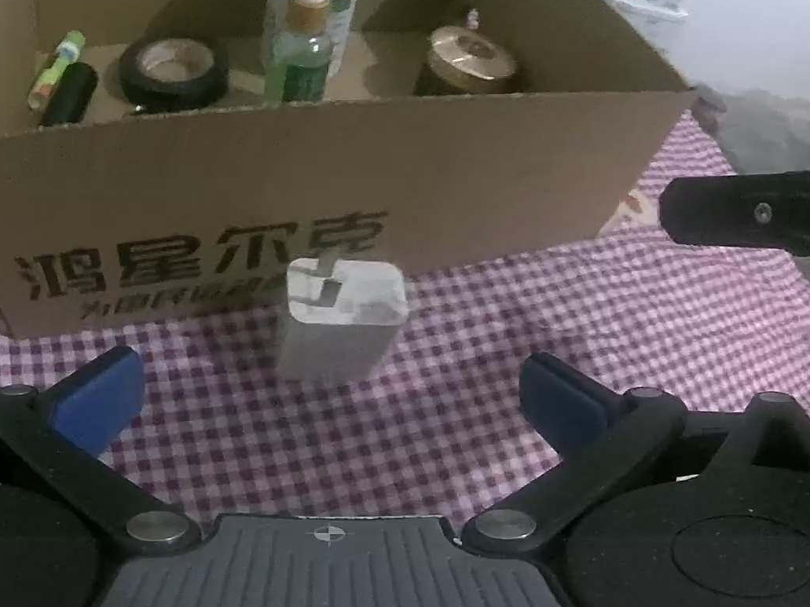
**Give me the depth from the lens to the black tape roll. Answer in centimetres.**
31.1 cm.

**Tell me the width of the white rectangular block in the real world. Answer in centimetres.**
3.9 cm.

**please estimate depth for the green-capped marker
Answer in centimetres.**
28.2 cm.

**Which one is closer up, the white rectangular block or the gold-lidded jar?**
The white rectangular block.

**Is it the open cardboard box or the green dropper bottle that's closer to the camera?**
The open cardboard box.

